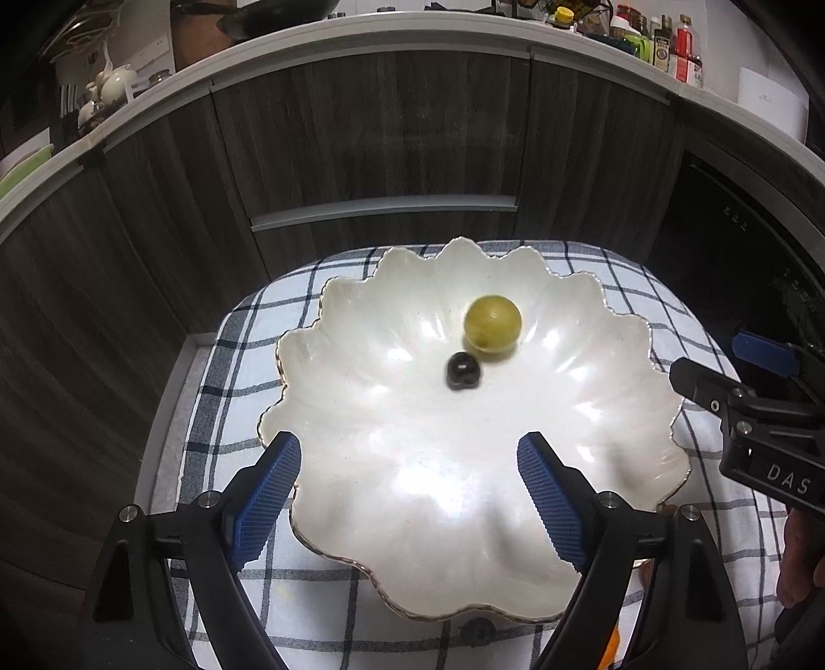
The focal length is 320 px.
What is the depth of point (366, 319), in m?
0.26
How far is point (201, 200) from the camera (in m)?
0.54
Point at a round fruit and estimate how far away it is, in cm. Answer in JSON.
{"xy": [494, 319], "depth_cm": 23.5}
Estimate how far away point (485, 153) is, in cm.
52.2
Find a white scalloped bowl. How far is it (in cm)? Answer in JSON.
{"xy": [411, 489], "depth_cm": 20.0}
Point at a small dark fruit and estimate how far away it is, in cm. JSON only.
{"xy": [462, 366], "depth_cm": 23.7}
